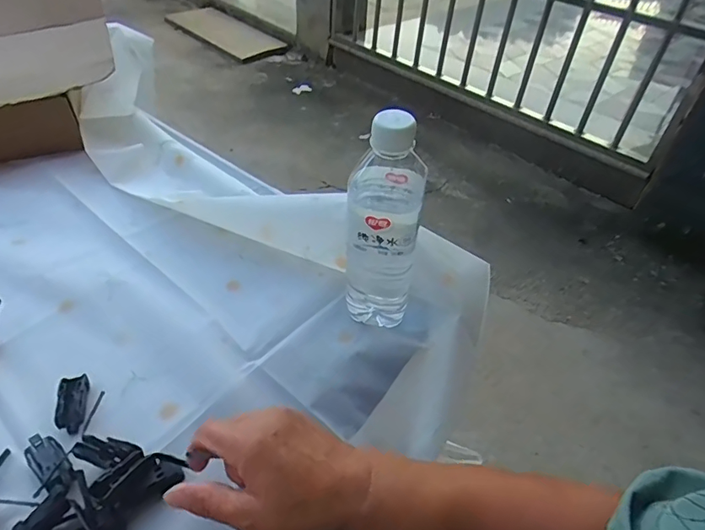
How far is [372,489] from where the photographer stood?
0.981ft

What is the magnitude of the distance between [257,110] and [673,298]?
1.534m

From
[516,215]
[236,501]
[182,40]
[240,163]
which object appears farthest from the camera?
[182,40]

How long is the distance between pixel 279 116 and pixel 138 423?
1631 millimetres

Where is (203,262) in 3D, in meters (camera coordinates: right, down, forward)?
(-0.165, -0.003, 0.529)

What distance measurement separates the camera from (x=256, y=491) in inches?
11.29

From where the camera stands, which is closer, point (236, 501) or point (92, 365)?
point (236, 501)

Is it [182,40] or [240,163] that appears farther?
[182,40]

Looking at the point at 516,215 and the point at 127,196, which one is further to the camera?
the point at 516,215

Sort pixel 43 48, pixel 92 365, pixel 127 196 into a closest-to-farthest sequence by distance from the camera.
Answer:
1. pixel 92 365
2. pixel 127 196
3. pixel 43 48

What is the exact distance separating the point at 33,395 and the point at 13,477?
74mm

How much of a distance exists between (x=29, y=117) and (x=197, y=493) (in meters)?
0.580

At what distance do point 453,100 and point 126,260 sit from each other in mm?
1634

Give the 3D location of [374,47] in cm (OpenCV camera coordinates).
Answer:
(9.9, -96.0, 211.6)

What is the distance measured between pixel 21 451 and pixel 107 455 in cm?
7.2

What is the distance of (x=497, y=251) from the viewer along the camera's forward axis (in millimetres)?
1459

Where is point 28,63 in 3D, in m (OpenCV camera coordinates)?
(-0.440, -0.273, 0.649)

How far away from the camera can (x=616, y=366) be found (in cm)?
109.8

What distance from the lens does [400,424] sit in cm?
40.8

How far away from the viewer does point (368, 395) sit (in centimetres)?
42.5

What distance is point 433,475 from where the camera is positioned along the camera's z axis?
31.8 cm

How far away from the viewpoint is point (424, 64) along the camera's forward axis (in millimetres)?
2019

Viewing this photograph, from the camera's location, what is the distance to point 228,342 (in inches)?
17.75
